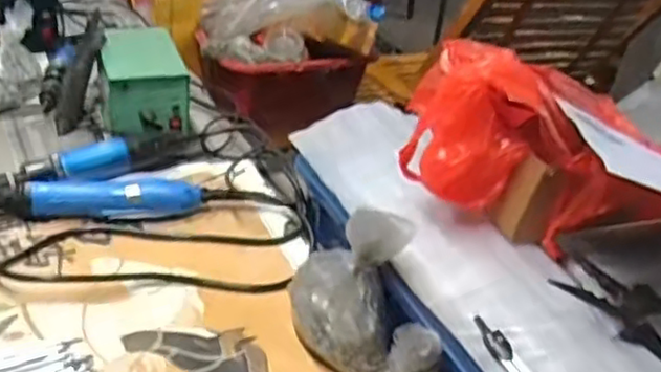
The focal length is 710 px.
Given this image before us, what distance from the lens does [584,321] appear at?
0.50 m

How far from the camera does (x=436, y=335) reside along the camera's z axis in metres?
0.50

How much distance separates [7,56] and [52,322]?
18.49 inches

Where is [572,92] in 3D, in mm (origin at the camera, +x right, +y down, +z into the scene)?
(264, -102, 781)

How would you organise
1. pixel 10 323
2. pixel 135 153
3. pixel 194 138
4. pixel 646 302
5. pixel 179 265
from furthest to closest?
pixel 194 138 → pixel 135 153 → pixel 179 265 → pixel 10 323 → pixel 646 302

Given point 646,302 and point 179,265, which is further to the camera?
point 179,265

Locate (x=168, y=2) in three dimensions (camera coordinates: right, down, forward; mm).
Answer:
(-278, -314, 1191)

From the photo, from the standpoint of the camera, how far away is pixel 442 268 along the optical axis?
0.55m

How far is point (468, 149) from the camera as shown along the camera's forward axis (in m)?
0.56

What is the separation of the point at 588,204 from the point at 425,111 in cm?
14.6

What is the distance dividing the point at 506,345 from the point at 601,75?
6.259 ft

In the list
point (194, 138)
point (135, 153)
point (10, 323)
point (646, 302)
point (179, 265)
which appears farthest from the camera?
point (194, 138)

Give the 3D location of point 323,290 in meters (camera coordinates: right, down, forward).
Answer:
(-0.006, 0.085, 0.581)

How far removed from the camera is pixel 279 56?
1138mm

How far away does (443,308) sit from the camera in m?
0.54

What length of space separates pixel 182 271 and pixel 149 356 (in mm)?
106

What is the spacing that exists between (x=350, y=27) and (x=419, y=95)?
572 mm

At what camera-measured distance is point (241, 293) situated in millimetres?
635

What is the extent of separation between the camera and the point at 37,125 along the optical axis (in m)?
0.87

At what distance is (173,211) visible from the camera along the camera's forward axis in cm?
71.2

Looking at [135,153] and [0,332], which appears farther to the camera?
[135,153]

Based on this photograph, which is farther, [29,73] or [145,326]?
[29,73]

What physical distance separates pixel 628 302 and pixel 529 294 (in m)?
0.07
